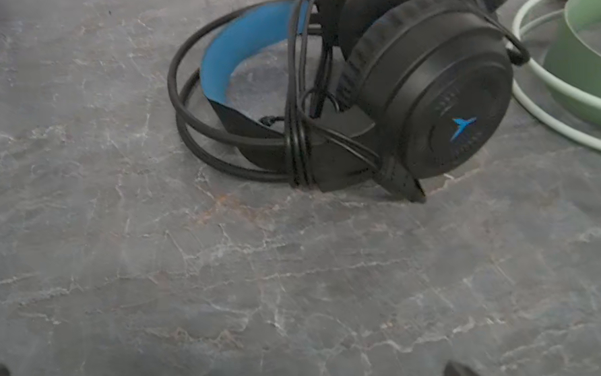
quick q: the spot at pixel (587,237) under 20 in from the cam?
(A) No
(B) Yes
B
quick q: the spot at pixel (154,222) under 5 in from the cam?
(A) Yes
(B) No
B
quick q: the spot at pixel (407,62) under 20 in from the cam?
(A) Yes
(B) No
A
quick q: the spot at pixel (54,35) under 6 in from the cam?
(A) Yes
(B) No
B
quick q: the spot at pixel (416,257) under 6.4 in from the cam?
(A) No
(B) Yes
A
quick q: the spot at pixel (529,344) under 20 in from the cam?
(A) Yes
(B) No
A
